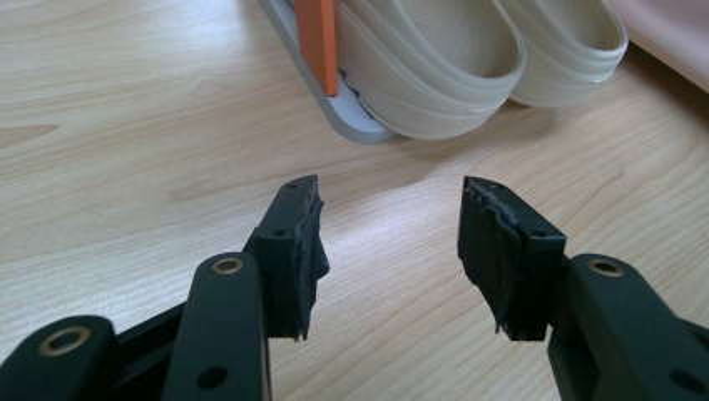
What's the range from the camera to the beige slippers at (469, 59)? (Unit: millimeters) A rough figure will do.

The camera is 212 mm from the beige slippers at (469, 59).

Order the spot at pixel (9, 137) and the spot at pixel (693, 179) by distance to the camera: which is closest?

The spot at pixel (9, 137).

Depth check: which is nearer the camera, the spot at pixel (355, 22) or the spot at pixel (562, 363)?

I'd say the spot at pixel (562, 363).

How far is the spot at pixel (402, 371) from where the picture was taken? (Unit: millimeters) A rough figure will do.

About 170 mm.

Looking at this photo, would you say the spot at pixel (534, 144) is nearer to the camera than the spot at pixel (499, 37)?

no

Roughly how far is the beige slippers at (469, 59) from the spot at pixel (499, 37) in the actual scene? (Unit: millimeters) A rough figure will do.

Close to 19 mm.

